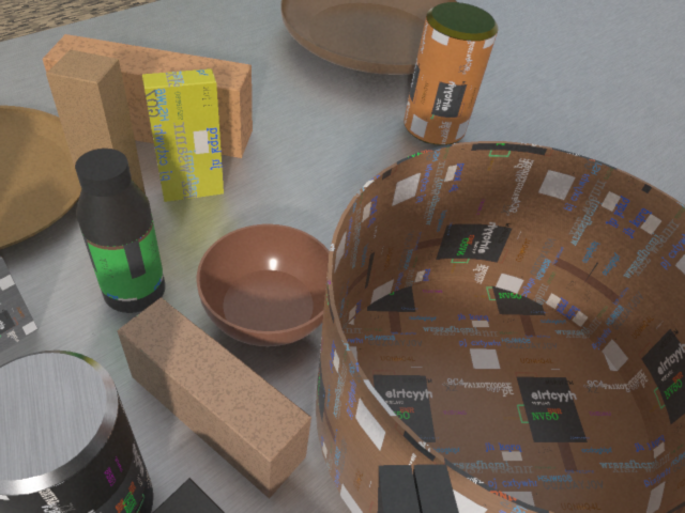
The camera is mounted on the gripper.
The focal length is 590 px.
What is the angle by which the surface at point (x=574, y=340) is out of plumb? 90 deg
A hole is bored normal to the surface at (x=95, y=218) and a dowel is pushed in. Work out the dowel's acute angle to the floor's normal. 68 deg
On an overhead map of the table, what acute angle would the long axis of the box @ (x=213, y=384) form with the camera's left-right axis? 38 deg
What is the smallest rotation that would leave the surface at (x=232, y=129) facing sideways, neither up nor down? 0 deg
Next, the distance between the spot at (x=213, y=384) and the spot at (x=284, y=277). 14 cm
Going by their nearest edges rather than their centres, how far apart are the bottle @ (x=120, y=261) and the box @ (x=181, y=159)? 7 cm
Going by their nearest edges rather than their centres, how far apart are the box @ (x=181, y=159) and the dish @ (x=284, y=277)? 8 cm
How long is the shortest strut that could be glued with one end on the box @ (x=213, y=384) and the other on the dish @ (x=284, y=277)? 2 cm
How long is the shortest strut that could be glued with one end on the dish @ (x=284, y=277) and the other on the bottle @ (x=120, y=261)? 3 cm
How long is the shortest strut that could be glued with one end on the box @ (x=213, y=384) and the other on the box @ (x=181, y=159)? 15 cm
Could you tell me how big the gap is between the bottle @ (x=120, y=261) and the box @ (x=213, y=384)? 4 cm
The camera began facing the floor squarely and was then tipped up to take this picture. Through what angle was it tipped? 42 deg
